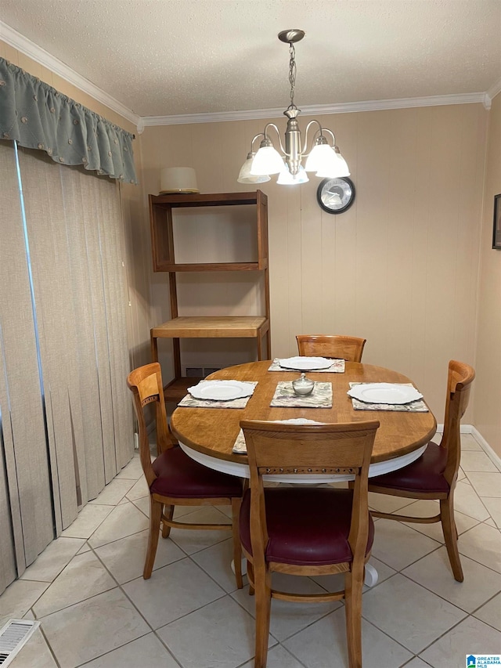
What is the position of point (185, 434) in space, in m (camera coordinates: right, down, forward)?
(-0.25, 0.38, 1.86)

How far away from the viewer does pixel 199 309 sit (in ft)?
12.5

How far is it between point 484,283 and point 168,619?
2856 millimetres

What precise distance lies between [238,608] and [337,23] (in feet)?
8.42

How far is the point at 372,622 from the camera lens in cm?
189

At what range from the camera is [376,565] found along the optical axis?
2236mm

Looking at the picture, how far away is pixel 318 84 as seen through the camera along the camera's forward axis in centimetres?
303

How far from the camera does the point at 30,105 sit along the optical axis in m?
2.11

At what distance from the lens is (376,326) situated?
144 inches

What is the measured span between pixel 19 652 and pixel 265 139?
7.39 ft

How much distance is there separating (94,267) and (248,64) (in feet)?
4.67

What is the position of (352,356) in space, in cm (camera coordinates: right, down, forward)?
(64, 14, 306)

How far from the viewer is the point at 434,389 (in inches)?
145

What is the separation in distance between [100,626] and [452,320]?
9.64 feet

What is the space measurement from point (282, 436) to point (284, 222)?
2443 millimetres

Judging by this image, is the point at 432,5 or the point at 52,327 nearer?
the point at 432,5

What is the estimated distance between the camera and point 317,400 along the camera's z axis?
7.00ft

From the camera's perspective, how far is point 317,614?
1955 millimetres

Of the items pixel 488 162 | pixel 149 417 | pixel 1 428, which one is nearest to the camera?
pixel 1 428

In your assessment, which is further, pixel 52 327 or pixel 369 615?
pixel 52 327

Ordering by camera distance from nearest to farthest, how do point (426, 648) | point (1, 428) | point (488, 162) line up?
1. point (426, 648)
2. point (1, 428)
3. point (488, 162)

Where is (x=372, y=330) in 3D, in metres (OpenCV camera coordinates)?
(0.92, -0.03, 3.68)

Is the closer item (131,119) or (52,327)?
(52,327)
